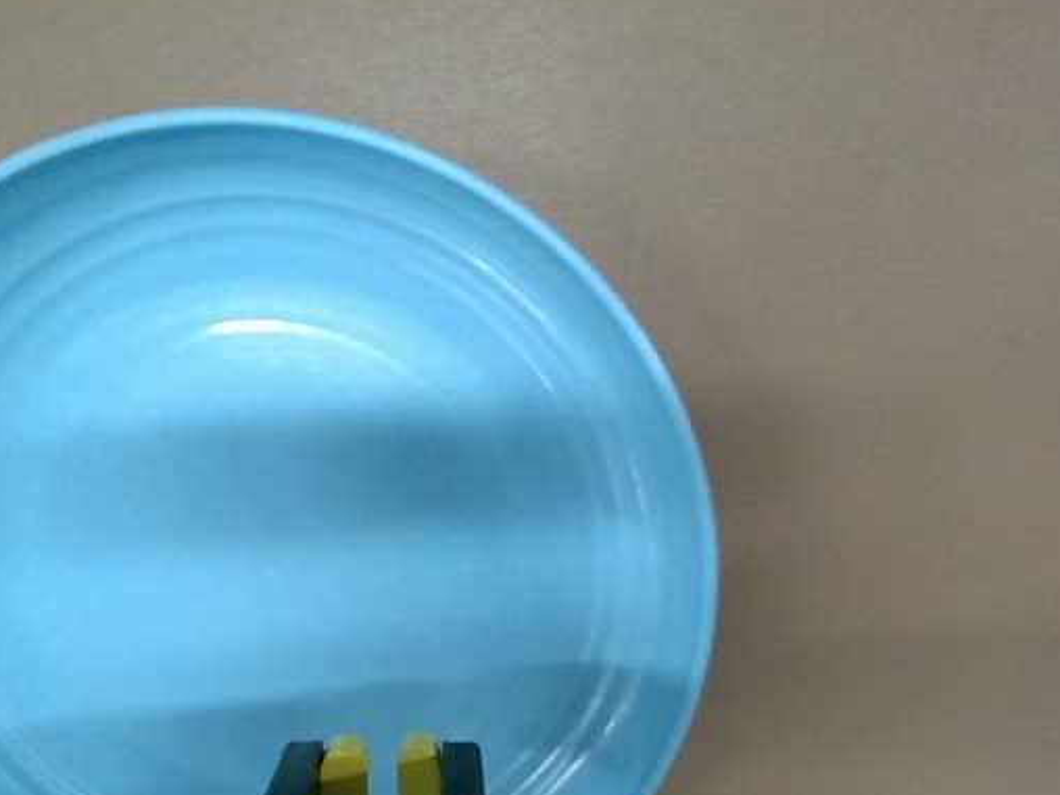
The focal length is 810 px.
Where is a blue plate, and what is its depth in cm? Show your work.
Location: (226, 435)
Opposite edges: (230, 109), (258, 793)
Span in pixels = sqrt((258 - 230)**2 + (793 - 109)**2) = 685 px
True span ~ 15.5 cm
Depth = focal length * true span / span in pixels = 810 * 15.5 / 685 = 18.3 cm
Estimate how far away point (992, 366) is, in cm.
18.4
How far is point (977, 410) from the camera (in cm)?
18.6
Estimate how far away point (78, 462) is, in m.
0.184
